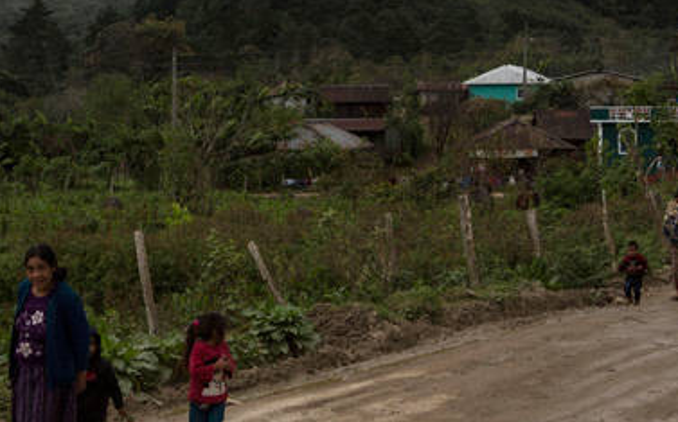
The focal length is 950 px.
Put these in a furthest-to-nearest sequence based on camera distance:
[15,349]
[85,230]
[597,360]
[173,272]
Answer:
[85,230] > [173,272] > [597,360] > [15,349]

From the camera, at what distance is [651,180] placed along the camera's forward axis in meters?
22.7

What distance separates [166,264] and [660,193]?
10578 mm

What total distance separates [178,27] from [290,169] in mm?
35677

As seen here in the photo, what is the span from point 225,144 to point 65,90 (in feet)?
166

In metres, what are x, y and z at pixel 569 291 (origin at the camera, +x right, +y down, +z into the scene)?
(3.25, 1.14, 13.21)

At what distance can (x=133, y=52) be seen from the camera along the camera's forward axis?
69777mm

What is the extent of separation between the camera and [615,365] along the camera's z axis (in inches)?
354

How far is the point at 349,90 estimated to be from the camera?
6062 centimetres

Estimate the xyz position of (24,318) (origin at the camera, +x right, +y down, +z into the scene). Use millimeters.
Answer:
(-1905, 649, 6047)

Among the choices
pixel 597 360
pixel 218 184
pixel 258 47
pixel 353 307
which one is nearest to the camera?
pixel 597 360

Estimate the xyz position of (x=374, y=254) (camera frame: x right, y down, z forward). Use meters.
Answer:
(0.50, 0.58, 12.99)

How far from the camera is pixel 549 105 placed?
57.1 meters

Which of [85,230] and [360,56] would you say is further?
[360,56]

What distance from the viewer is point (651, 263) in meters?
15.1

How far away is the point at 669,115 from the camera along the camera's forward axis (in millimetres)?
32038

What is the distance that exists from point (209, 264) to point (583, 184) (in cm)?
1068

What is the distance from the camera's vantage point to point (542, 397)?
313 inches

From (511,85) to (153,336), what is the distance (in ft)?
180

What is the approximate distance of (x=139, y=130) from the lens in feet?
118

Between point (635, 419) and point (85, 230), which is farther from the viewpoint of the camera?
point (85, 230)

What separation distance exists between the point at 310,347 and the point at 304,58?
69.1 meters
